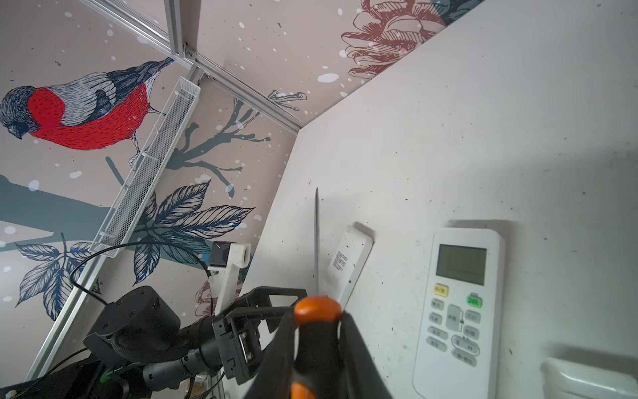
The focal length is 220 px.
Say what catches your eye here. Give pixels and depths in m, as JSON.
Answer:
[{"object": "screwdriver", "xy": [316, 311], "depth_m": 0.087}]

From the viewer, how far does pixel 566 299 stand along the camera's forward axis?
0.463 feet

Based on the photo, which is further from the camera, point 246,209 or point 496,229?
point 246,209

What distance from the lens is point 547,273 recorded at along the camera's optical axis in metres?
0.15

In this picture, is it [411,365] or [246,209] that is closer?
[411,365]

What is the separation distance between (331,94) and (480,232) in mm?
547

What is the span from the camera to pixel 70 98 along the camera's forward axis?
0.56 metres

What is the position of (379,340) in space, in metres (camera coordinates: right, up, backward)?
(0.065, -0.144, -0.239)

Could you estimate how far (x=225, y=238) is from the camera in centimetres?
73.3

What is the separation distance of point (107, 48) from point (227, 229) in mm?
561

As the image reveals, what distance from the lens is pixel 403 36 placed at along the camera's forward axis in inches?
16.29

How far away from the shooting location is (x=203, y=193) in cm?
70.3

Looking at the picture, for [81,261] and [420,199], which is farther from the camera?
[81,261]

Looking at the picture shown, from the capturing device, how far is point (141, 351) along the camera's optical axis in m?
0.24

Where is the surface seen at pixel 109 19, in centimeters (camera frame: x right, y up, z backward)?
(-55.9, 44.5, -59.9)

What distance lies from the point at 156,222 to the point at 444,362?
2.421 ft

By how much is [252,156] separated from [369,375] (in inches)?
30.57

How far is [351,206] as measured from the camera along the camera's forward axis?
0.37 metres
